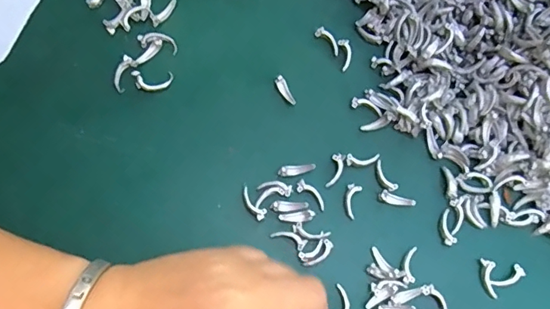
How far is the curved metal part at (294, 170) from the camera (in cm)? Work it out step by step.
Opposite edges: (277, 171), (314, 168)
Actual span ≈ 2.2 cm
Span in the image = √((314 − 277)² + (171 − 168)²) = 37 px
Focal length ≈ 480 px
Depth = focal length × actual span / span in the image = 480 × 2.2 / 37 = 28.5 cm
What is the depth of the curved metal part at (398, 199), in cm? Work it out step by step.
Opposite edges: (379, 193), (413, 206)
Actual span ≈ 2.1 cm
Span in the image = √((413 − 379)² + (206 − 193)²) = 36 px
Depth = focal length × actual span / span in the image = 480 × 2.1 / 36 = 28.0 cm
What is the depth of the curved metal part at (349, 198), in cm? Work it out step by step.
Opposite edges: (359, 185), (350, 219)
Actual span ≈ 2.0 cm
Span in the image = √((359 − 350)² + (219 − 185)²) = 35 px
Depth = focal length × actual span / span in the image = 480 × 2.0 / 35 = 27.4 cm
